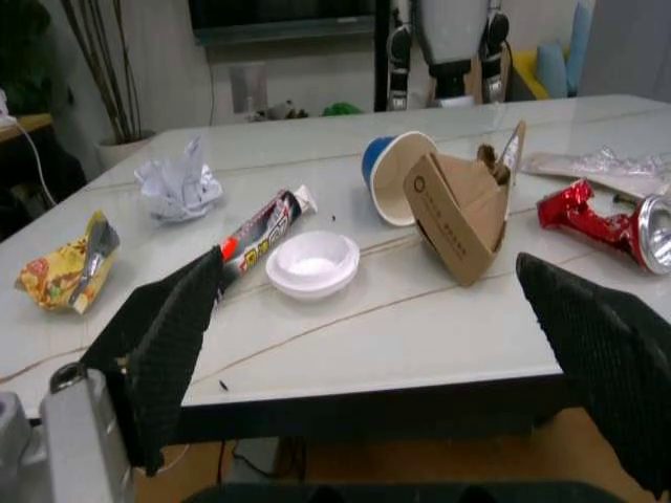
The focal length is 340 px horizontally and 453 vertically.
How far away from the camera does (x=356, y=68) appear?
2.52 metres

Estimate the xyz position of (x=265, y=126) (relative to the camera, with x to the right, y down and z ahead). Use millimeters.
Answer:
(-181, -249, 901)

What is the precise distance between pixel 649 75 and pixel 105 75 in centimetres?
294.6

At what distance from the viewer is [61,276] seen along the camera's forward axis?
0.34 meters

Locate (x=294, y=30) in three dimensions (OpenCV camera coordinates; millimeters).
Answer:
(-267, -1107, 2268)

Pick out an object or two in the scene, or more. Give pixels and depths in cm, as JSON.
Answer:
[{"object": "box", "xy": [461, 216], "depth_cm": 30.8}]

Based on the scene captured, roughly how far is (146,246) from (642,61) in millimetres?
1804

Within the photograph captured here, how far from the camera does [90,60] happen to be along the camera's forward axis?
2.10 meters

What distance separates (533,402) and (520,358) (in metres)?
0.03

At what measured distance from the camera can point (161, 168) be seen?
432 millimetres

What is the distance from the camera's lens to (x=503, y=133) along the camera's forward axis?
70.1cm

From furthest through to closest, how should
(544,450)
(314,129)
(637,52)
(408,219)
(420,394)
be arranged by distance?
(637,52)
(544,450)
(314,129)
(408,219)
(420,394)

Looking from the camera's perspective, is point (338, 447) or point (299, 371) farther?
point (338, 447)

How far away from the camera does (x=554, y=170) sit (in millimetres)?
516

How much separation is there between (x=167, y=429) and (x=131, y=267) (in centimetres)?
35.9

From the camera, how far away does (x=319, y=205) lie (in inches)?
19.13

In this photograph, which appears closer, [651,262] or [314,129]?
[651,262]

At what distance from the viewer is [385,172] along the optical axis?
411 millimetres
